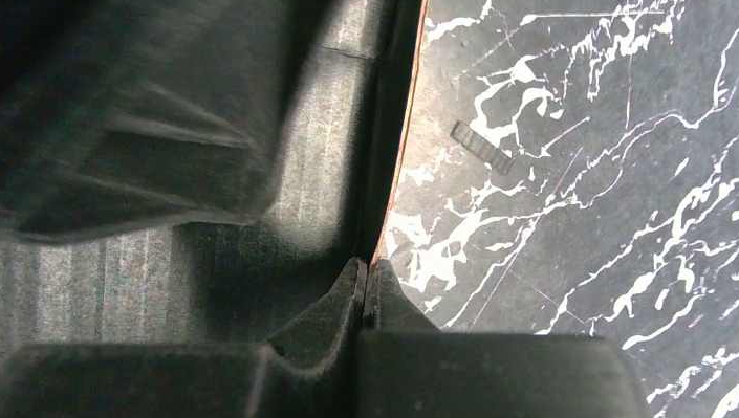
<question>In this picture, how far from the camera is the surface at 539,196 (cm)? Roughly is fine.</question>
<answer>I'd estimate 19 centimetres.</answer>
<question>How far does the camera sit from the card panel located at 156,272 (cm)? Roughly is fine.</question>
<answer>Close to 14 centimetres.</answer>
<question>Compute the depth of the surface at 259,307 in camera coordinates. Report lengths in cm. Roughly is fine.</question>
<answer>The surface at 259,307 sits about 15 centimetres away.</answer>
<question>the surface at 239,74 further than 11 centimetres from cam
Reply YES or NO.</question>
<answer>NO</answer>
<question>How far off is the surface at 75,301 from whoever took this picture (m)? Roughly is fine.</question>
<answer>I'd say 0.13 metres.</answer>
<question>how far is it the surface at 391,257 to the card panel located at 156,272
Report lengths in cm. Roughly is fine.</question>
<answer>About 8 centimetres, straight-line.</answer>
